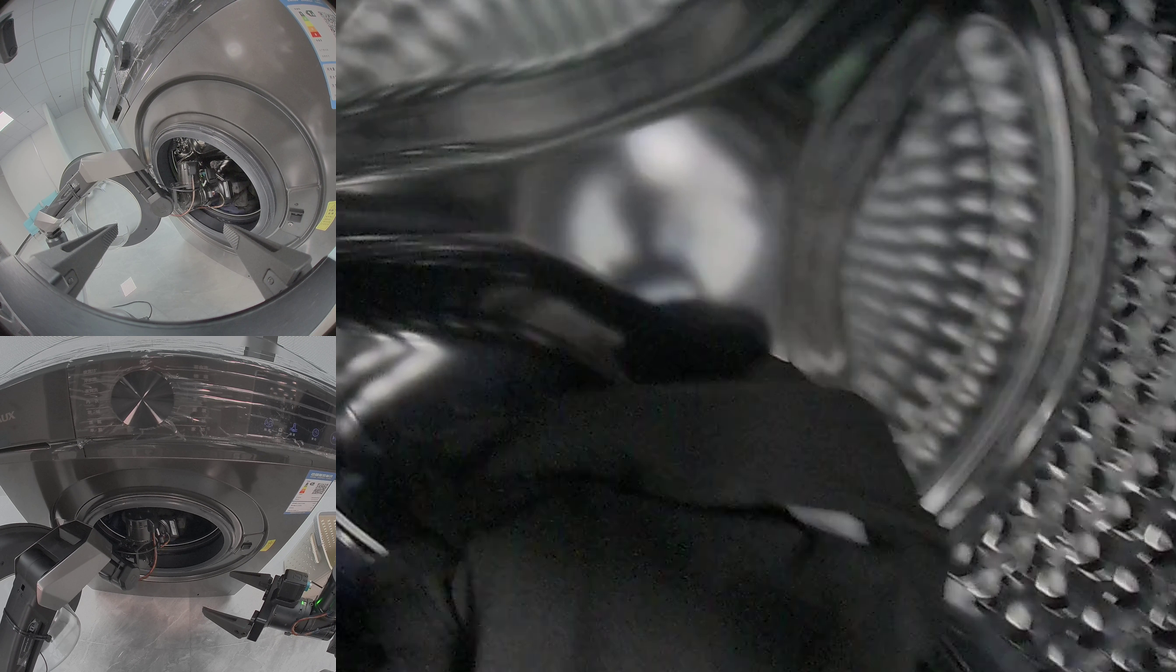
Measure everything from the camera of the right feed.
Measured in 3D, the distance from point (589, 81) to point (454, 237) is 0.075 metres.
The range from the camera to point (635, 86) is 0.151 metres.
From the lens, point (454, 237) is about 0.152 metres away.
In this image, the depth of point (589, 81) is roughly 0.148 metres.
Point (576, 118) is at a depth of 0.150 metres.
